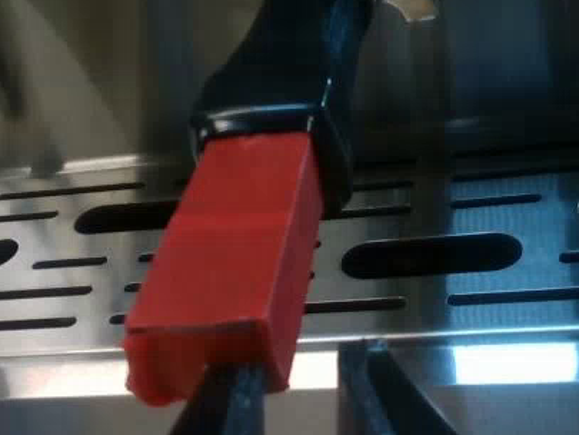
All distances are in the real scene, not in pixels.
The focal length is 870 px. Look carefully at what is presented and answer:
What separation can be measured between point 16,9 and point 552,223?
216 millimetres

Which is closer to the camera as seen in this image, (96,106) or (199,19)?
(199,19)

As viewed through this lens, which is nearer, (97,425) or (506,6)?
(97,425)

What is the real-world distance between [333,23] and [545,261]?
0.386ft

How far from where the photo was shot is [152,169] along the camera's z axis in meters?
0.36

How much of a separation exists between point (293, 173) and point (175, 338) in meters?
0.04

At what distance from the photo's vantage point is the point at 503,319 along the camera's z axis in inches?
9.69

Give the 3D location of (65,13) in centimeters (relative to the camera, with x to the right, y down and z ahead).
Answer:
(-8.6, -7.8, 33.7)

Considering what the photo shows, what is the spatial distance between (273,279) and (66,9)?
0.25m

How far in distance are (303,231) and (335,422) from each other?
12.8 cm

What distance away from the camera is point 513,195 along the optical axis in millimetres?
292

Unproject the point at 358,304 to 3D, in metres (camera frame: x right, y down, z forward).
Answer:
(0.021, 0.027, 0.267)

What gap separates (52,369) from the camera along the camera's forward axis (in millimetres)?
275

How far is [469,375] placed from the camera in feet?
0.78

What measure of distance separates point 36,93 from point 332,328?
0.17m

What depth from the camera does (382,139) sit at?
1.104 ft

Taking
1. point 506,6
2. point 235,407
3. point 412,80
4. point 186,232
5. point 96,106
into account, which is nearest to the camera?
point 235,407

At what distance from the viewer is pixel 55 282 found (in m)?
0.31

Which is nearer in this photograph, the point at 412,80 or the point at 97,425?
the point at 97,425

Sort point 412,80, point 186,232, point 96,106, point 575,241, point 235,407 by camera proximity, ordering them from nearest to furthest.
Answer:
point 235,407
point 186,232
point 575,241
point 412,80
point 96,106

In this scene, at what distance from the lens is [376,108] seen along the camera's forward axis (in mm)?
336

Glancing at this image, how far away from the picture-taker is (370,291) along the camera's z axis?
0.880 ft

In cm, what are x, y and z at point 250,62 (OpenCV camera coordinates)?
(-0.8, -3.0, 17.0)
